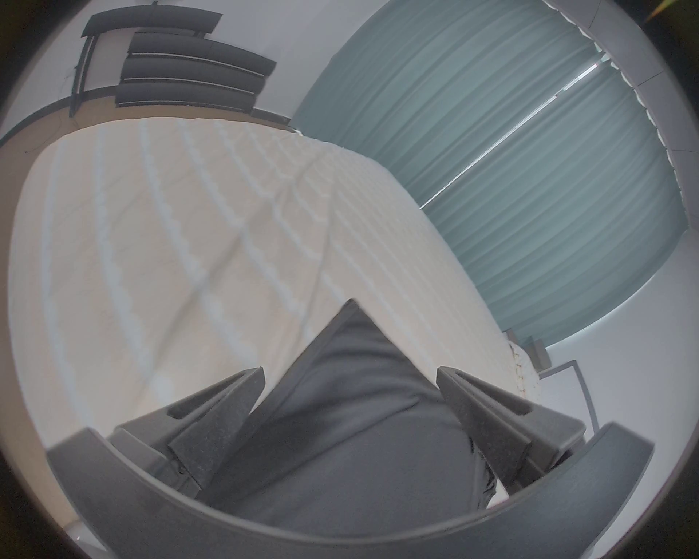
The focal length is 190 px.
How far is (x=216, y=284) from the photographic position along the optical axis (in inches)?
6.55

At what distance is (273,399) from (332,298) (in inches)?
5.77

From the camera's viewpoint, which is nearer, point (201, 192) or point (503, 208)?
point (201, 192)

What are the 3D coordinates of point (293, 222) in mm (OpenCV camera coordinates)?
(-87, -90, 283)

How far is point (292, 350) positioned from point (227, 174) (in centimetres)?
28.1

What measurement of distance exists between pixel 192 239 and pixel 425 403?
39.5 cm

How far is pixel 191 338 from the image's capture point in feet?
0.43

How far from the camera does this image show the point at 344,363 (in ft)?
0.70

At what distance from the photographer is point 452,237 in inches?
52.83

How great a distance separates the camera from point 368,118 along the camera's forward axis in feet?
4.20

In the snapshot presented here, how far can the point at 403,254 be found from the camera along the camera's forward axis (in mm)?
502

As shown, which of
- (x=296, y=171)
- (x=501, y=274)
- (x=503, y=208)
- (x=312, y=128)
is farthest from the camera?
(x=312, y=128)

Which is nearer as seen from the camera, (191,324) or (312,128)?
(191,324)

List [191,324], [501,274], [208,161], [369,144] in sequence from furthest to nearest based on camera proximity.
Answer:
[369,144] > [501,274] > [208,161] > [191,324]

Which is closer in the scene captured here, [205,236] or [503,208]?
[205,236]

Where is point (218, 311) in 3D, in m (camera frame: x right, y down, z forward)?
(-0.125, 0.031, 0.157)

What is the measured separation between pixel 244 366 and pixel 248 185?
0.26 metres

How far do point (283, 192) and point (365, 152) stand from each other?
147.6 cm

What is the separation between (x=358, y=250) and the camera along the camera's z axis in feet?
1.20

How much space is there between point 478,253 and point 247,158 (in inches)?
60.61

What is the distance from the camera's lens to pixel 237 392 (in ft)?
0.22

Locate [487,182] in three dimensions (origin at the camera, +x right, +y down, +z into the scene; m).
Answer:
(0.981, -0.687, 1.056)

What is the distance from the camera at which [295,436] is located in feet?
0.45
